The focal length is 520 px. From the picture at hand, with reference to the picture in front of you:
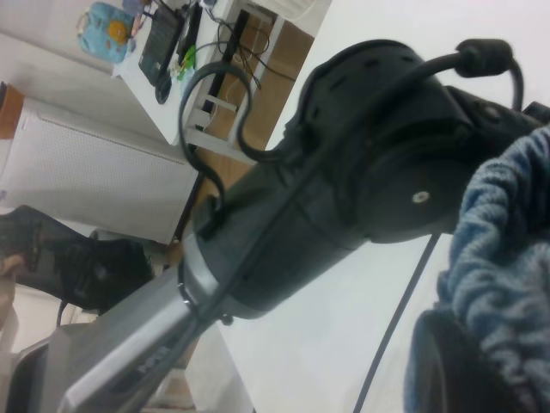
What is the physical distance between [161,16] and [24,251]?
1464 millimetres

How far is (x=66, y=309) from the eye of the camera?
3512mm

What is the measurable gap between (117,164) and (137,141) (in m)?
0.190

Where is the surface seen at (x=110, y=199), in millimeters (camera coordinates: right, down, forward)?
(-933, -74, 3069)

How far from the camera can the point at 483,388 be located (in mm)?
89

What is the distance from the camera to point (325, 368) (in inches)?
23.54

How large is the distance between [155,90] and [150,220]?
143.1 cm

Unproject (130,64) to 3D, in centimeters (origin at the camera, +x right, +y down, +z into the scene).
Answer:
(-66.1, -69.9, 248.9)

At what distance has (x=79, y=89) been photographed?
9.872 ft

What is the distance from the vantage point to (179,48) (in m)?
1.805

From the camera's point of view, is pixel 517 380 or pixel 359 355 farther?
pixel 359 355

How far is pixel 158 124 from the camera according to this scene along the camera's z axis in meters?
1.846

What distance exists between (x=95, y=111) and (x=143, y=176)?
18.98 inches

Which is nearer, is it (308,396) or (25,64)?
(308,396)

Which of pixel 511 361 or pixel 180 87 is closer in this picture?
pixel 511 361

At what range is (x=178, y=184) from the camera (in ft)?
10.364

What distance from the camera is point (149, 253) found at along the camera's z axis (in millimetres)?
3186
